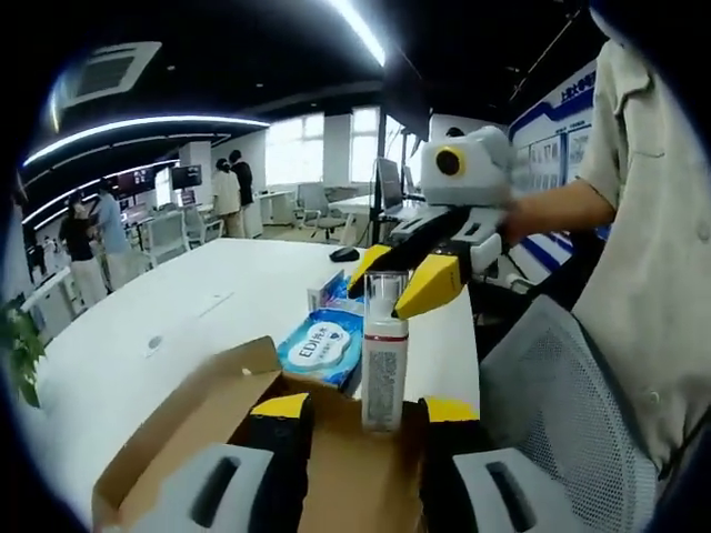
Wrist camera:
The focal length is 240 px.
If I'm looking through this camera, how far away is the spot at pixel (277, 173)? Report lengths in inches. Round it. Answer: approximately 177 inches
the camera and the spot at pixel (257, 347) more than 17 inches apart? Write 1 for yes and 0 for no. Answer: 0
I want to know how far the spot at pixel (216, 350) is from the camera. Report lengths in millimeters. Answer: approximately 348 millimeters
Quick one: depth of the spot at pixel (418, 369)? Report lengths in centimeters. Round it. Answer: approximately 34 centimeters
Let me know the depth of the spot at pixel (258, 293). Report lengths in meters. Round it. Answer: approximately 0.54 meters
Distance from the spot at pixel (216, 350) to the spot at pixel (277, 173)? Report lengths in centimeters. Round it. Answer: approximately 524 centimeters
